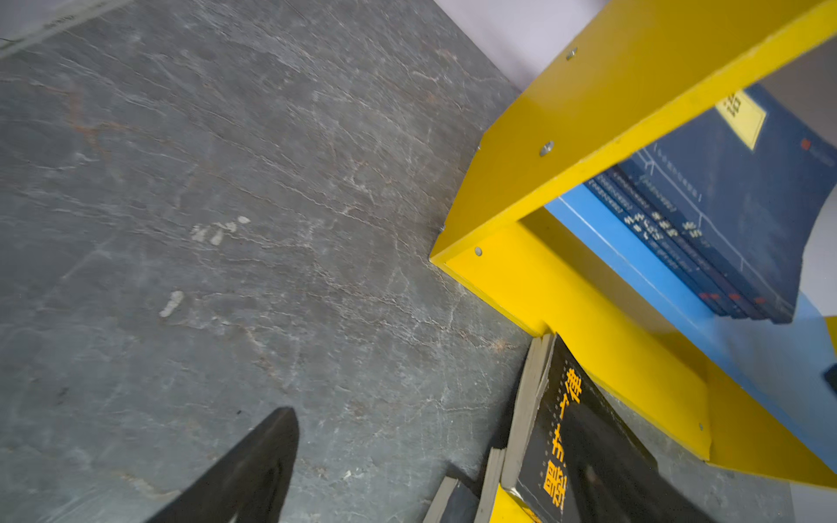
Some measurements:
Query: When packing items in order from the camera's right side to its left side, would the gripper be packed before the top navy book located at [742, 169]?
Result: no
Query: If an object sitting exactly at the photo's centre swapped places with the top navy book located at [742, 169], which way would the top navy book located at [742, 169] move, right or left?
Result: left
